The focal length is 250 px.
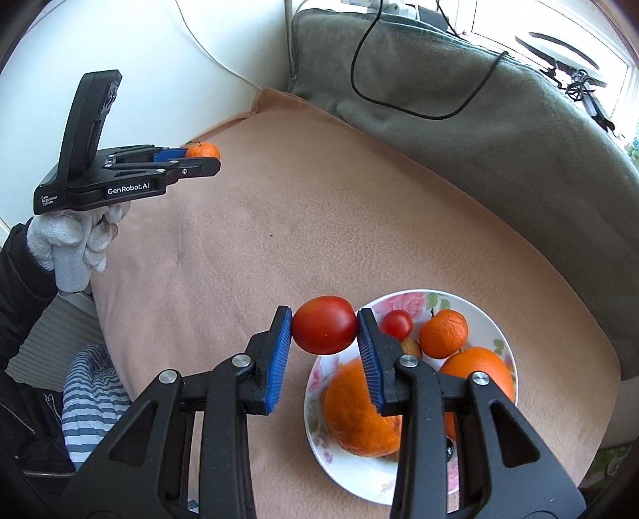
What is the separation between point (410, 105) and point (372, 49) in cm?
8.9

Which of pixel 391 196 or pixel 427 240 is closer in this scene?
pixel 427 240

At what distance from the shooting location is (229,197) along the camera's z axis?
0.296 m

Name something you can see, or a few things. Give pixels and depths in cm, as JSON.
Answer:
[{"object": "small red tomato", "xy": [397, 324], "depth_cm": 16.9}, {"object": "big orange", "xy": [352, 415], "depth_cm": 11.6}, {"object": "wrinkled mandarin", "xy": [443, 333], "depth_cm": 15.7}, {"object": "plate", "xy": [485, 319], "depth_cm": 17.5}]

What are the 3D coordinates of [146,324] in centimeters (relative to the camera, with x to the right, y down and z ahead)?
(-18.2, 7.5, 20.1)

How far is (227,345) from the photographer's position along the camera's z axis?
7.68 inches

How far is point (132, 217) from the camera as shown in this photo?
28.2 cm

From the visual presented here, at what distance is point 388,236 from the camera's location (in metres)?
0.256

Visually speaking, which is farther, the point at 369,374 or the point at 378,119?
the point at 378,119

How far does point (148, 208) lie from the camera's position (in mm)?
290

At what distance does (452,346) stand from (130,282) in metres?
0.331

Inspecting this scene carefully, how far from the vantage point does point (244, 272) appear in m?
0.237

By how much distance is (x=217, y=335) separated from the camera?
0.200 m

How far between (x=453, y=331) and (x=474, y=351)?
0.075 feet

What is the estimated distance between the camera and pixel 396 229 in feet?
0.855

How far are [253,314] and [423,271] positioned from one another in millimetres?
170

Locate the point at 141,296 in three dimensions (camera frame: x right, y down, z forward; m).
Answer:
(-0.199, 0.049, 0.218)

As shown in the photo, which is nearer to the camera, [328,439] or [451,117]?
[328,439]
